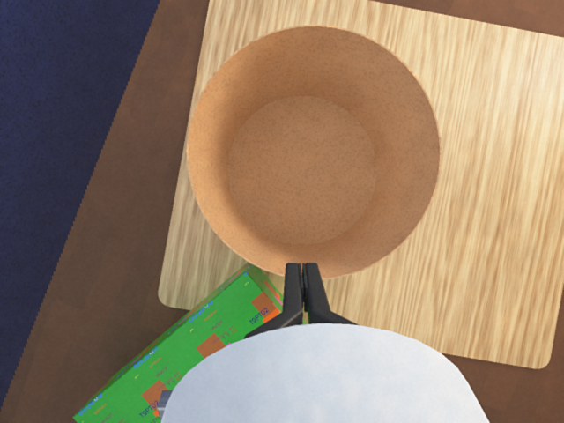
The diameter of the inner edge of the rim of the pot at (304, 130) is 189 mm.
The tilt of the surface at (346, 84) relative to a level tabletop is 83 degrees.
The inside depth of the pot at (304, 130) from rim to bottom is 116 mm.
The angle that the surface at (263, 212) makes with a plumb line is 90 degrees.
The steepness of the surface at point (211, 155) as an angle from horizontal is 83 degrees.
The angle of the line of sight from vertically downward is 1 degree.
